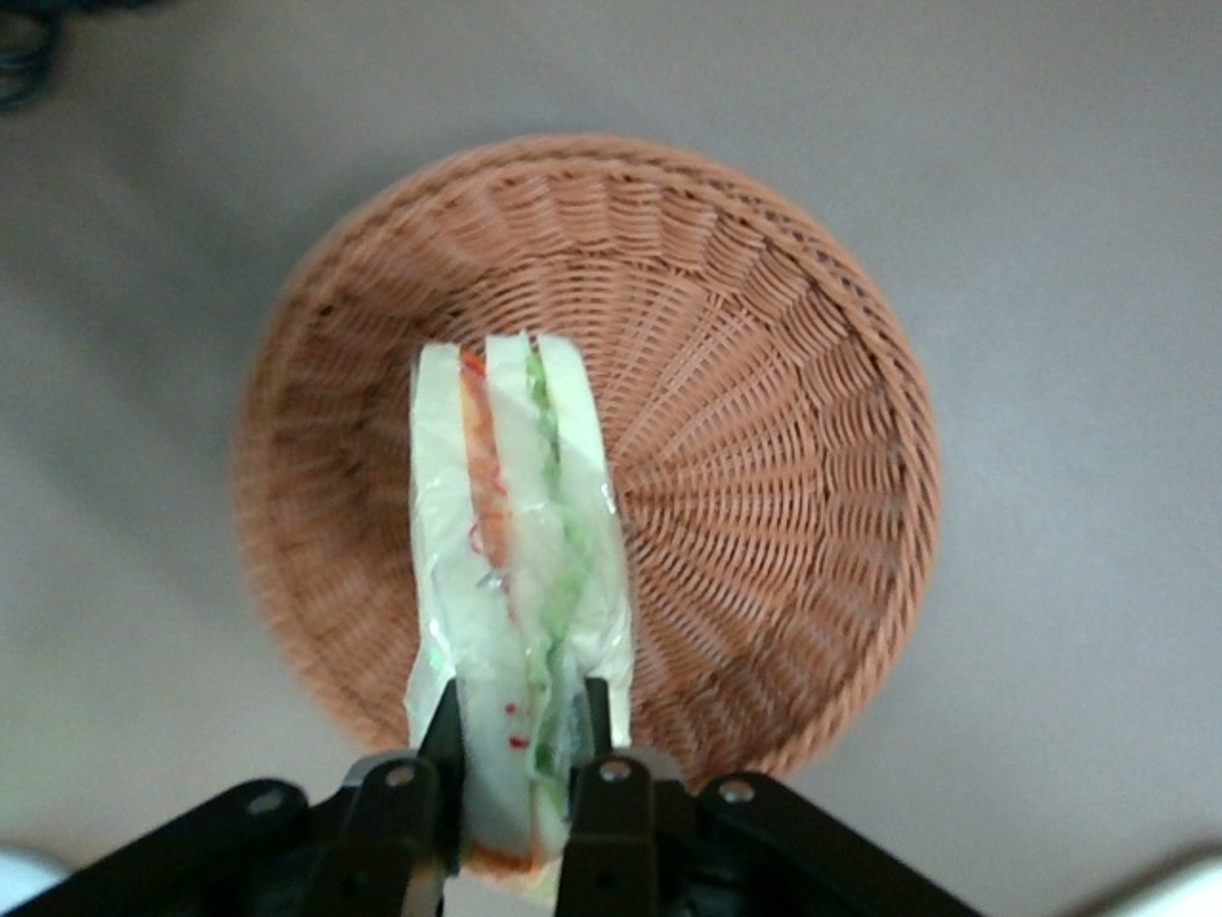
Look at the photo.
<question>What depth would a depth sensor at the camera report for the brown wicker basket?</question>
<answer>13.0 in</answer>
